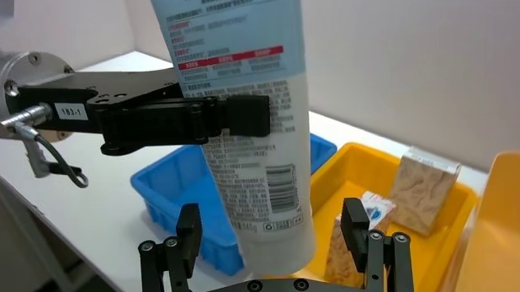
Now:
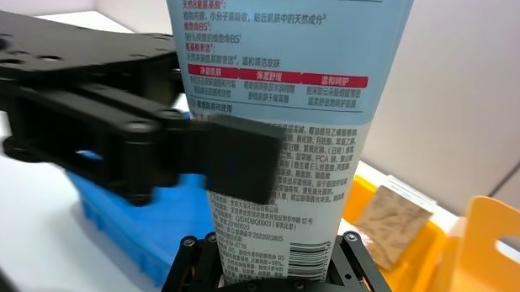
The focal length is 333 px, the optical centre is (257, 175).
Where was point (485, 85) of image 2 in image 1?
[500, 45]
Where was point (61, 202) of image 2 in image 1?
[132, 212]
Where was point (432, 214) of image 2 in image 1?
[455, 175]
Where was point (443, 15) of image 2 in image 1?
out of view
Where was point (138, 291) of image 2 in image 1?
[202, 275]
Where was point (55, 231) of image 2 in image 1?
[131, 235]
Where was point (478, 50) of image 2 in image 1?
[486, 12]
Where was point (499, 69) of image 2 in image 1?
[512, 26]
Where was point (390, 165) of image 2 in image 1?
[422, 139]
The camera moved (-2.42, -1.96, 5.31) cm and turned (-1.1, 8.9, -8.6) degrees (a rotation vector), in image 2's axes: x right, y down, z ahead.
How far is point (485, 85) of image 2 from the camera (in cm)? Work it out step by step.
In image 1: (500, 45)
Lens distortion: small
Without the rotation = (500, 45) rotated by (1.1, -8.9, 8.6) degrees = (445, 81)
Shift in x = 445 - 485 = -40 px
Pixels from centre = 445 - 257 = 188 px
Depth = (focal length × move right - pixels from centre × move ahead) / shift = (333 × (-2.42) - 188 × 5.31) / (-40) = (-805.86 - 998.28) / (-40) = -1804.14 / (-40) = 45.1 cm
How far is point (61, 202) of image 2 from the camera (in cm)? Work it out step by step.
In image 1: (132, 212)
Lens distortion: small
Without the rotation = (132, 212) rotated by (1.1, -8.9, 8.6) degrees = (65, 184)
Shift in y = 184 - 202 = -18 px
Pixels from centre = 184 - 175 = 9 px
Depth = (focal length × move down - pixels from centre × move ahead) / shift = (333 × (-1.96) - 9 × 5.31) / (-18) = (-652.68 - 47.79) / (-18) = -700.47 / (-18) = 38.9 cm
